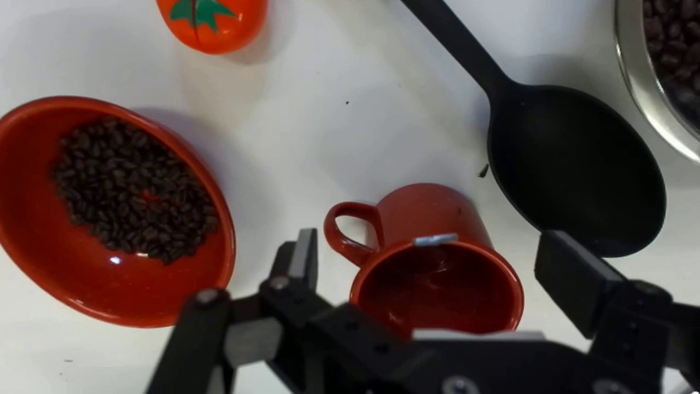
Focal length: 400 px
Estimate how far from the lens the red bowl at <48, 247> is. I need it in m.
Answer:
The depth is 0.292 m.
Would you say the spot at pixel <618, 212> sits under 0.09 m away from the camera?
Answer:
No.
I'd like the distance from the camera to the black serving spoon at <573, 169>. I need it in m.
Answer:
Roughly 0.222 m.
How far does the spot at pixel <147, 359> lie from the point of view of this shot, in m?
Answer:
I'd say 0.383 m.
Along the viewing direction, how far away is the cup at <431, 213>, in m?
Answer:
Roughly 0.229 m.
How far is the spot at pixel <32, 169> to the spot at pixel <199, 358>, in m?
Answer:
About 0.259 m.
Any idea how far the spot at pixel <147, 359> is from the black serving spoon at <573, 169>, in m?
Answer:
approx 0.394 m
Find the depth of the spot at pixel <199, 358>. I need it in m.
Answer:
It's roughly 0.085 m from the lens.
